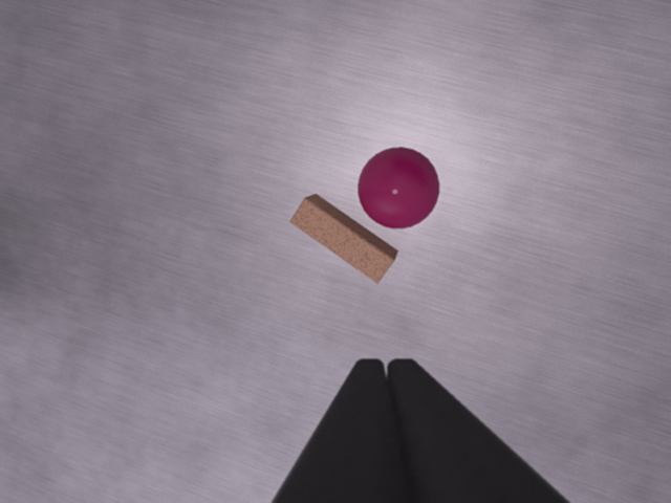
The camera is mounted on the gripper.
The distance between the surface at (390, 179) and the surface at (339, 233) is 4.1 cm.
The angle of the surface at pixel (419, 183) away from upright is 55°.
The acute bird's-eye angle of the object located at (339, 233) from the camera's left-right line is 33°.
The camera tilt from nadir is 17°.
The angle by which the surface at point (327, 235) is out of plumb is 90°.
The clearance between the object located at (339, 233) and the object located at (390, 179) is 1.0 cm.
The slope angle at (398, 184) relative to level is 10°.
